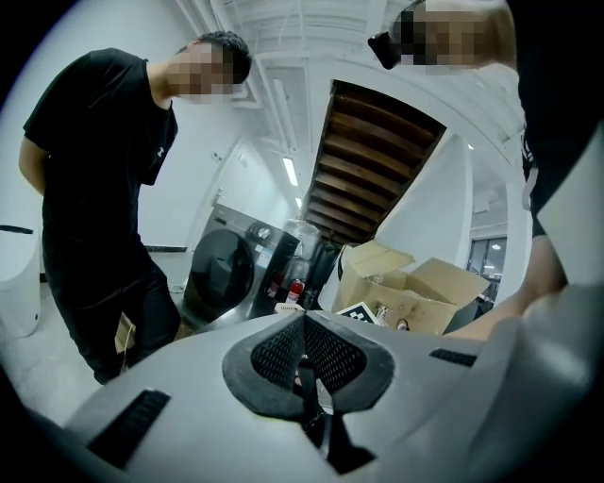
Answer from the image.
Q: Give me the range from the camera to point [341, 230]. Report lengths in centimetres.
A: roughly 252.1 cm
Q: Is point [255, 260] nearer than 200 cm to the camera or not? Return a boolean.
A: true
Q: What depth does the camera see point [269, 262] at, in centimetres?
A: roughly 80.3 cm
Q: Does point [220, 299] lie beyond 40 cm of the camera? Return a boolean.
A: true
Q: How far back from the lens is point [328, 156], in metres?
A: roughly 1.731 m
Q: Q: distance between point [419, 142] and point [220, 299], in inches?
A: roughly 94.1 in
